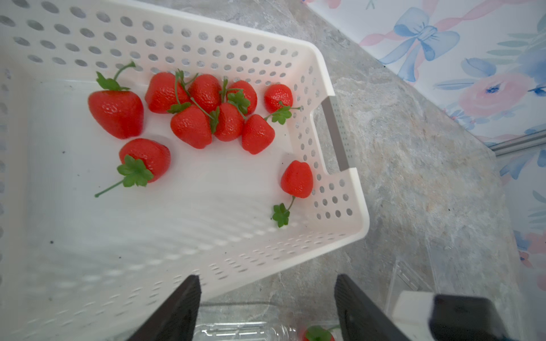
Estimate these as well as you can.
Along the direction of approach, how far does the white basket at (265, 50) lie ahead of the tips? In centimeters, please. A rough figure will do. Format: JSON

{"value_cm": 18}

